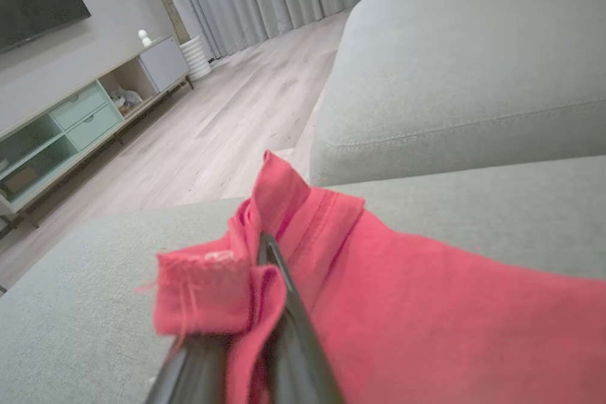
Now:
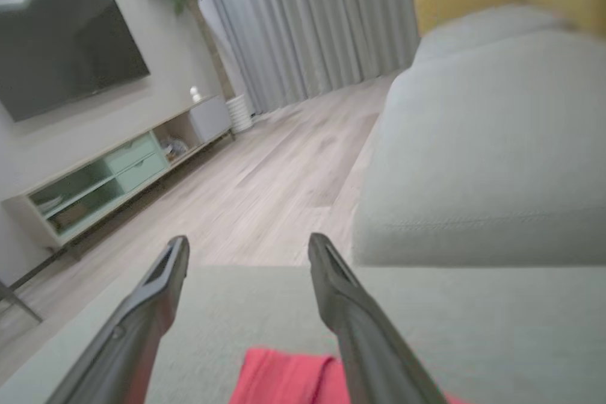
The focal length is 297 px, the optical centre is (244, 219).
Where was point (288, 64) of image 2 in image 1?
[245, 1]
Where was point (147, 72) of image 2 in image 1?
[87, 13]
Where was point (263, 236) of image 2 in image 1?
[227, 184]
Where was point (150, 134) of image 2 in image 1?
[98, 84]
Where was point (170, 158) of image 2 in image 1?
[123, 110]
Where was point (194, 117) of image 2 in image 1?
[146, 63]
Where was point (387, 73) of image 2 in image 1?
[348, 7]
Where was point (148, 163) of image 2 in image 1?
[100, 117]
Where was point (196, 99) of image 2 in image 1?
[146, 42]
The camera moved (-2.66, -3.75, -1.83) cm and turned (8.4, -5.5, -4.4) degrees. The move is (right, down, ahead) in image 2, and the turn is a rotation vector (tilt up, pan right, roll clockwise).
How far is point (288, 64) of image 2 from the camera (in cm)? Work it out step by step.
Match in image 1: (245, 1)
Lens distortion: small
Without the rotation = (245, 1) rotated by (-8.4, 5.5, 4.4) degrees = (286, 62)
Disparity in x = 286 − 288 = -2 px, too small to triangulate
Depth ≈ 341.0 cm
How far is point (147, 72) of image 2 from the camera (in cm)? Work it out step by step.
Match in image 1: (87, 13)
Lens distortion: small
Without the rotation = (87, 13) rotated by (-8.4, 5.5, 4.4) degrees = (145, 70)
Disparity in x = 145 − 147 = -2 px, too small to triangulate
Depth ≈ 251.1 cm
